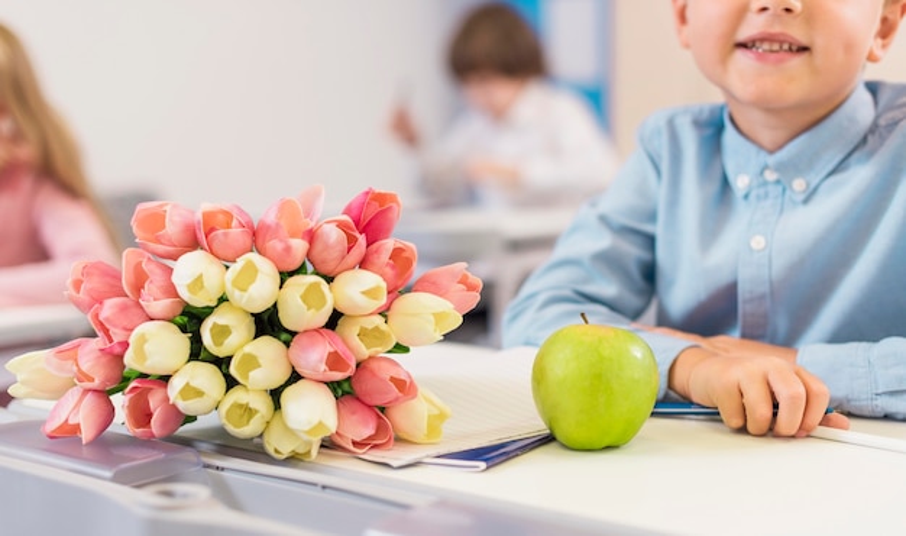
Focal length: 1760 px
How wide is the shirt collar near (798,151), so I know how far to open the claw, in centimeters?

Roughly 11.6 centimeters.

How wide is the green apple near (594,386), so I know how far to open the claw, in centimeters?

Roughly 7.6 centimeters.

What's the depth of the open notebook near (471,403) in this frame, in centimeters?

Roughly 114.2 centimeters.

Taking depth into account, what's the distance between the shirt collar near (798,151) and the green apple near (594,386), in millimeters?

Roughly 345 millimeters.

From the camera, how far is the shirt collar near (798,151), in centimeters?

Roughly 130.4 centimeters.

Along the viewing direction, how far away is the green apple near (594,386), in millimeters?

Roughly 1048 millimeters.

